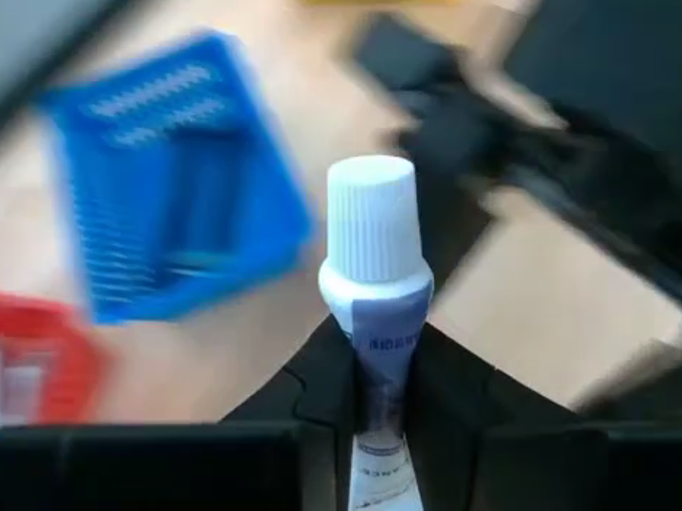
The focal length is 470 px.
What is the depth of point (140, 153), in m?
0.310
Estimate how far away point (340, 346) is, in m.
0.085
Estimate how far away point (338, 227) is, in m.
0.081
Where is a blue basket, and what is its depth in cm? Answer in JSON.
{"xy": [195, 227], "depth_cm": 28.6}
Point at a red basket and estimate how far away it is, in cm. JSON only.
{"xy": [31, 324], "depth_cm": 23.7}
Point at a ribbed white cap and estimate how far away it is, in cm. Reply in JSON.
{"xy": [373, 222], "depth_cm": 7.8}
